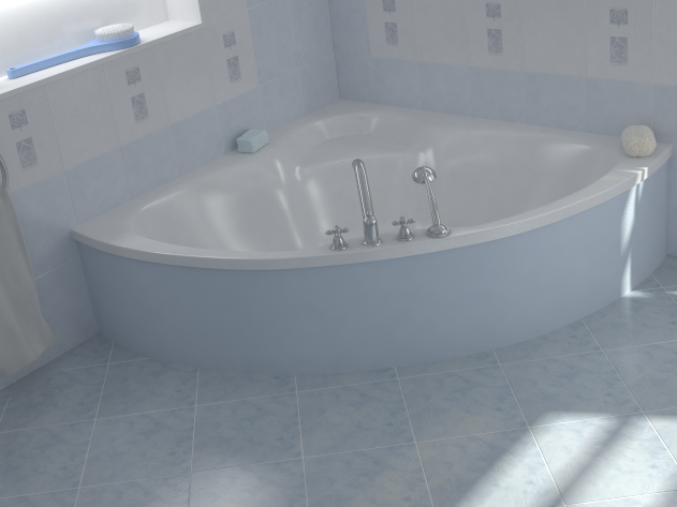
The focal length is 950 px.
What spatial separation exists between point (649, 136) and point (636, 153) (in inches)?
2.9

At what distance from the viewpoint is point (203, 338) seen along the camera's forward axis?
128 inches

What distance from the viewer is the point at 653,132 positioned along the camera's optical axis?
11.5ft

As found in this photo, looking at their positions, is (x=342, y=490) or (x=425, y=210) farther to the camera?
(x=425, y=210)

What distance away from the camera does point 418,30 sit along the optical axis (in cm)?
397

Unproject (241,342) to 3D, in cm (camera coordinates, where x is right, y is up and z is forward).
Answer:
(-32, -30, 320)

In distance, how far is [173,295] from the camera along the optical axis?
3.22 meters

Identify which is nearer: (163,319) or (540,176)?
(163,319)

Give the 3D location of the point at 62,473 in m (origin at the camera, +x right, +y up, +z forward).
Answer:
(-0.83, -0.66, 2.88)

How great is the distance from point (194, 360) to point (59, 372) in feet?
1.66

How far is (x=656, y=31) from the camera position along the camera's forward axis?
10.9 feet

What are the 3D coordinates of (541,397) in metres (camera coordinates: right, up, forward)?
(0.61, -0.43, 2.98)

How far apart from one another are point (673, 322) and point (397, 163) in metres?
1.25

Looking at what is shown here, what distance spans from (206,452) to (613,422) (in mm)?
1195

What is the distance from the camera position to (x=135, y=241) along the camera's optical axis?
3.24m

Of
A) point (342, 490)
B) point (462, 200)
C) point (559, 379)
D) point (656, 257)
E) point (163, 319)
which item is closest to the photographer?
point (342, 490)

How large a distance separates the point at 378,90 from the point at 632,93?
1.17 meters

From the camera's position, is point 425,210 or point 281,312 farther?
point 425,210

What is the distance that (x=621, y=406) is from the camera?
2901 millimetres

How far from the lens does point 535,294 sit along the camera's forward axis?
3205mm

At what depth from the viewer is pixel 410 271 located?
305 cm

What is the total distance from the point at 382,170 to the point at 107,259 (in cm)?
124

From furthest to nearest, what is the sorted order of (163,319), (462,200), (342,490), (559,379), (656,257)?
(462,200) > (656,257) > (163,319) > (559,379) > (342,490)
